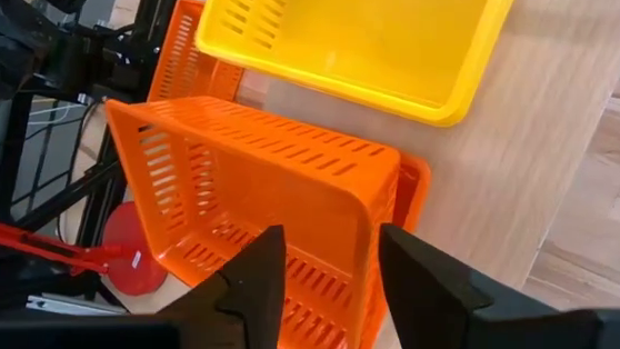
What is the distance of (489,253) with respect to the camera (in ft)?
0.638

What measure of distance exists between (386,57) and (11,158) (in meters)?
0.997

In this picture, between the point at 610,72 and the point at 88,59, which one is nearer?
the point at 610,72

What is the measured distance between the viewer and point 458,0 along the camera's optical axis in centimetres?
20.6

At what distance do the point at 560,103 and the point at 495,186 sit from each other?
0.051 metres

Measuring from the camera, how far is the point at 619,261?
0.280 meters

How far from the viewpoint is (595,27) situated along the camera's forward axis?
0.583ft

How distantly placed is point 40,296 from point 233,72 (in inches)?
18.24

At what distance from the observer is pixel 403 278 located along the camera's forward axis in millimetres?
86

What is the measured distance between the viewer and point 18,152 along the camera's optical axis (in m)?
0.861

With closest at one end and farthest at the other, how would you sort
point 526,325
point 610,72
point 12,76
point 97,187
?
point 526,325 < point 610,72 < point 12,76 < point 97,187

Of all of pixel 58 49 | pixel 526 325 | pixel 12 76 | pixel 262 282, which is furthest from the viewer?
pixel 58 49

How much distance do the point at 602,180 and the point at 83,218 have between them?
2.435ft

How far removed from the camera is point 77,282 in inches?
23.56

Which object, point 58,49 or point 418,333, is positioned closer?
point 418,333

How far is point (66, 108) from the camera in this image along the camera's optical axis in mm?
747

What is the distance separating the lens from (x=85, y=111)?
2.267 feet

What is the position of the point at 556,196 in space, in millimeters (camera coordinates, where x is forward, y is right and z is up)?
(181, 122, -11)

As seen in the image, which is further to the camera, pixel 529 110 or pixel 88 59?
pixel 88 59

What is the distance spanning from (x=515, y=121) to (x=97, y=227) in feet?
2.199

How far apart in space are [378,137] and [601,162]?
196 millimetres

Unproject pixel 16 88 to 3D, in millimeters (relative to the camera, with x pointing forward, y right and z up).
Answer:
(276, -233, 68)

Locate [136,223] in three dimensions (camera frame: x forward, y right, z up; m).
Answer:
(0.540, -0.266, -0.075)
